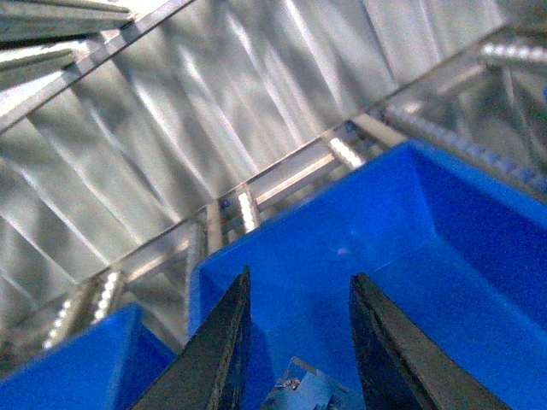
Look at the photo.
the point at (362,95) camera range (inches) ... 40.1
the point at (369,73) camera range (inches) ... 39.4
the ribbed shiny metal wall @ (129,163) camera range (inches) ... 39.8
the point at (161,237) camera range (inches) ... 42.1
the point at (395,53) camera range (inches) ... 38.7
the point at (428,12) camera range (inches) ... 37.4
